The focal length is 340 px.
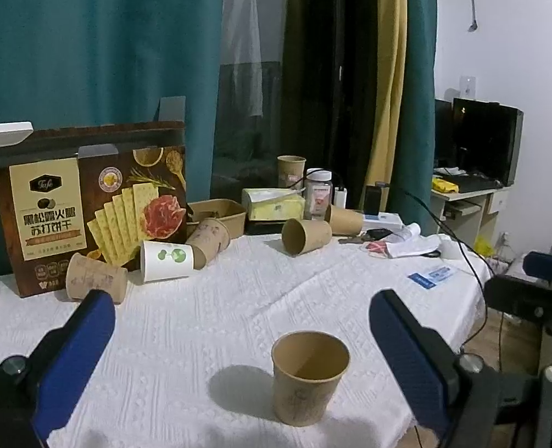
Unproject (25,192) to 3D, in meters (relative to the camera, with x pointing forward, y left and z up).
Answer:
(0.387, 0.358, 0.039)

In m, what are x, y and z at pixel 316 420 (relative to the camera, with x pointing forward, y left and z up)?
(0.300, -0.045, -0.199)

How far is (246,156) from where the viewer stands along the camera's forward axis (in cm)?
157.8

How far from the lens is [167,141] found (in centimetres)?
54.2

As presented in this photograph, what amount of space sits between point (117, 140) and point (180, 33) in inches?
10.21

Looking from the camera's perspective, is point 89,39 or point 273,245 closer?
point 89,39

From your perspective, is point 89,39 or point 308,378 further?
point 89,39

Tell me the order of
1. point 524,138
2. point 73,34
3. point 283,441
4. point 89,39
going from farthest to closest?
1. point 524,138
2. point 89,39
3. point 73,34
4. point 283,441

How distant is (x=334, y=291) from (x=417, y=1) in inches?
45.91

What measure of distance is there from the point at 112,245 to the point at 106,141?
175mm

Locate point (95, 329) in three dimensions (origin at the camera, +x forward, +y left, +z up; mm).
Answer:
(96, 58, -36)

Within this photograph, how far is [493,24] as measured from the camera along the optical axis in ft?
5.193

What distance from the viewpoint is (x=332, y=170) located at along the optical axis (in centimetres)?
137.4

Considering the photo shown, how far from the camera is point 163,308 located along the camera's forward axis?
469 mm

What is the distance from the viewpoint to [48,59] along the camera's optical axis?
42.1 cm

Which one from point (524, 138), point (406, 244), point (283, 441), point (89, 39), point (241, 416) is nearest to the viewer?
point (283, 441)

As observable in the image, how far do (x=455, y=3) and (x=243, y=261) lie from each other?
2318 mm

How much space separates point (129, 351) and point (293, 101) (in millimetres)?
1275

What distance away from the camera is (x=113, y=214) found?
50.3 cm

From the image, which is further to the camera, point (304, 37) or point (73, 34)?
point (304, 37)

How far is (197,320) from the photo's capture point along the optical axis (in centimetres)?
45.2

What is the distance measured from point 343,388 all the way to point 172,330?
0.767 ft

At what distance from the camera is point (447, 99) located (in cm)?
195.5
